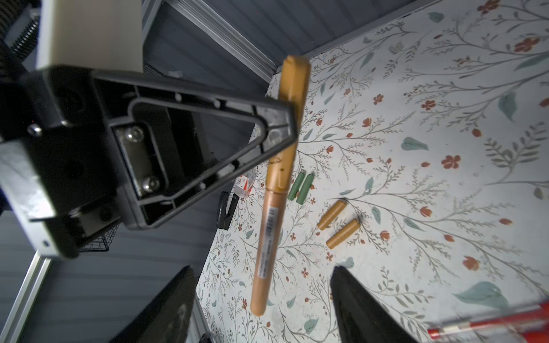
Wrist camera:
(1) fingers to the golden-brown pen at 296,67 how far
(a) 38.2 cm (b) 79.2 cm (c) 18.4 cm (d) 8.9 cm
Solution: d
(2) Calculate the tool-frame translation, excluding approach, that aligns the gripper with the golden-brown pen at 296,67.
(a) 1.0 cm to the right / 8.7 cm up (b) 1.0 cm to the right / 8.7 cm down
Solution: a
